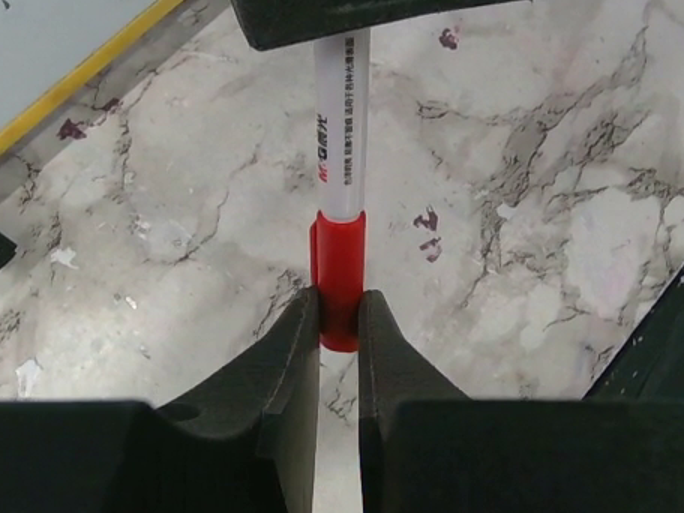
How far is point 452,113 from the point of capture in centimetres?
23.7

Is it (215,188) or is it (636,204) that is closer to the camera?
(215,188)

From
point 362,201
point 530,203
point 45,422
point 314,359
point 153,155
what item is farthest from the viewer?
point 530,203

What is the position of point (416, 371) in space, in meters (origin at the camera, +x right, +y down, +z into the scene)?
(0.012, 0.018, 0.093)

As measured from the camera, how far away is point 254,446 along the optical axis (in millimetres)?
49

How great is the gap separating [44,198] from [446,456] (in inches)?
8.27

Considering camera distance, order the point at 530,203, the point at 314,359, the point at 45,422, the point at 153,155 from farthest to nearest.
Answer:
the point at 530,203 > the point at 153,155 > the point at 314,359 > the point at 45,422

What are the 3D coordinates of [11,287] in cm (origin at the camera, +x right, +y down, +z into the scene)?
(-11.2, 1.0, 20.3)

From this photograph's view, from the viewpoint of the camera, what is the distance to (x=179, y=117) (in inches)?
8.64

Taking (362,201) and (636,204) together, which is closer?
(362,201)

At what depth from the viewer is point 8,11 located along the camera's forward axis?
16.9cm

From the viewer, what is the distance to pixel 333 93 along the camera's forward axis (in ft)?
0.358

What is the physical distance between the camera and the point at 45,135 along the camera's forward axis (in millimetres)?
211

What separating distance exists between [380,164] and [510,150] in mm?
56

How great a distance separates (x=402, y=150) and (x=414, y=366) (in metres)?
0.150

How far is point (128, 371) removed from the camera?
0.205 m

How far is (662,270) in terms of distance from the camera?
0.241 metres

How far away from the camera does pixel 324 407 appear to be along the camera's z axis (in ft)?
0.393

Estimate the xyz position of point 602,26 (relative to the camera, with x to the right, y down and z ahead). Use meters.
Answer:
(0.117, -0.104, 0.254)

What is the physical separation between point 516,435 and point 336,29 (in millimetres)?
74

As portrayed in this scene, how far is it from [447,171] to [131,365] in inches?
5.40

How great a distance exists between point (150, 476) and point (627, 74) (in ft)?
0.898

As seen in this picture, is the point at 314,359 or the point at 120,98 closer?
the point at 314,359
